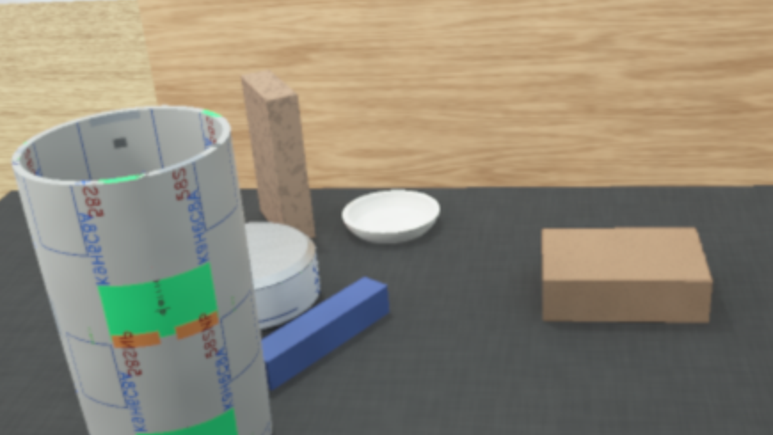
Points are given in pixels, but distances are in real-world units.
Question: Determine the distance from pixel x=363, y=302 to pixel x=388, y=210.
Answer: 153 millimeters

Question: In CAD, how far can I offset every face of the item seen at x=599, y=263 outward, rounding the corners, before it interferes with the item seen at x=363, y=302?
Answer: 89 millimeters

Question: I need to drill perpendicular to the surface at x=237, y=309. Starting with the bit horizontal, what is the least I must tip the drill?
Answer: 1°

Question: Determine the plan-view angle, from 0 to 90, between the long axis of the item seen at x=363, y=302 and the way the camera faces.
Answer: 43°

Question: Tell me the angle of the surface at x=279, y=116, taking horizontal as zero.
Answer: 90°

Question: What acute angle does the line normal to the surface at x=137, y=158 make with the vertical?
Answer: 90°

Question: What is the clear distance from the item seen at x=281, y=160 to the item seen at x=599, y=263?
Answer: 161 millimeters

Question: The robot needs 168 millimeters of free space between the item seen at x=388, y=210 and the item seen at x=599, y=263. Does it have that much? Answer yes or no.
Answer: no

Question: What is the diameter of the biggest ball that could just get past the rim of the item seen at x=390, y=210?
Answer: 60 millimeters

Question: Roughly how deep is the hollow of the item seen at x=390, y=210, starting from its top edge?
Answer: 9 millimeters

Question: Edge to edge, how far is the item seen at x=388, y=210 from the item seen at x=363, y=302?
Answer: 71 millimeters

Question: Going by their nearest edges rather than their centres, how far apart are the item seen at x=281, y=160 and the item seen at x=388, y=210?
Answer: 21 millimeters

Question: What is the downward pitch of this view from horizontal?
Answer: 25°

